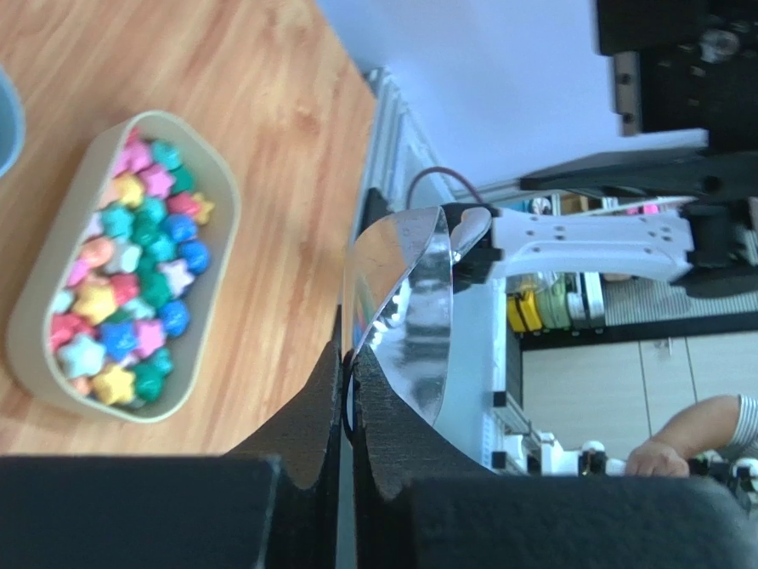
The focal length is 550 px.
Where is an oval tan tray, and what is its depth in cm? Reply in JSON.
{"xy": [31, 360], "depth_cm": 26.9}
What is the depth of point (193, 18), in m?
0.45
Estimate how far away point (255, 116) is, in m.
0.51
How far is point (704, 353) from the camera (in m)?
3.78
